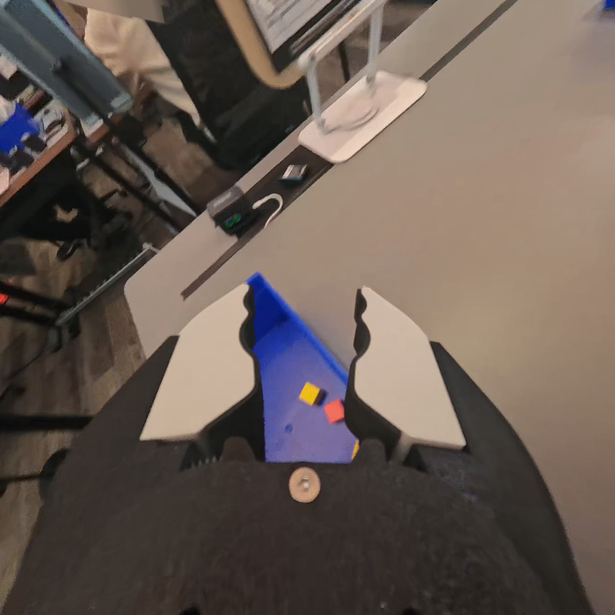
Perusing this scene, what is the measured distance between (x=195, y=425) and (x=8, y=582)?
2312 millimetres

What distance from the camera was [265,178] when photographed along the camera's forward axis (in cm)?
55.5

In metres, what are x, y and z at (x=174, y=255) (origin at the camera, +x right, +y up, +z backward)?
(-0.291, 0.113, -0.563)

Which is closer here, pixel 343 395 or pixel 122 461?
pixel 122 461

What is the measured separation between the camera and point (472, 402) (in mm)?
71

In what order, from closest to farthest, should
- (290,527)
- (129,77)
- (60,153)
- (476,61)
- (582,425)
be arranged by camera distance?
(290,527)
(582,425)
(476,61)
(129,77)
(60,153)

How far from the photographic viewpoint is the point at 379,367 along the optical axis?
80 millimetres

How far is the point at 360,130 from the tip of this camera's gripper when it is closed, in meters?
0.500

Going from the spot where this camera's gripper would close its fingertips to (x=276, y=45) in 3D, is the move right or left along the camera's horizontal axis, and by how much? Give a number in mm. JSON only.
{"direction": "left", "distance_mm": 41}

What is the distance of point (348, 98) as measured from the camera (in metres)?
0.549

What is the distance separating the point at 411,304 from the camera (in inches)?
13.31

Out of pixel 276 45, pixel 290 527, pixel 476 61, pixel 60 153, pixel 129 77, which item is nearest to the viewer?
pixel 290 527

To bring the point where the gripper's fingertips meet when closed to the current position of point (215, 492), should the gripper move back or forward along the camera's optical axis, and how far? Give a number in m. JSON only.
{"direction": "back", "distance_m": 0.096}

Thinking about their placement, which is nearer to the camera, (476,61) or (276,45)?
(276,45)

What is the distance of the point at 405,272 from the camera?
1.175 feet

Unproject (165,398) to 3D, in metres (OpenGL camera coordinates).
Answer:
(-0.038, -0.024, -0.069)

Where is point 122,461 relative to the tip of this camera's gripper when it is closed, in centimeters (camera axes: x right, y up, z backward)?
(-3.9, -4.3, 8.8)

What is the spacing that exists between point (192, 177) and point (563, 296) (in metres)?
2.472

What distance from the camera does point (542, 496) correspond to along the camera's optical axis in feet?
0.172

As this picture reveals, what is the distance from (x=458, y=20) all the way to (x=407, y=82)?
191mm

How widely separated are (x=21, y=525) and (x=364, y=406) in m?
2.339

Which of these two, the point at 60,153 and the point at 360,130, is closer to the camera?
the point at 360,130

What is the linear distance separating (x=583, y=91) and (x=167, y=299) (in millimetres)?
746

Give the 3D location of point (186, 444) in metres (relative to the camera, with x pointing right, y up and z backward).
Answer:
(-0.028, -0.032, -0.060)

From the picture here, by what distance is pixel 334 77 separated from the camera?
77.51 inches

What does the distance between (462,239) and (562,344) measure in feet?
0.533

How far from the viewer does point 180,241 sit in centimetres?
57.5
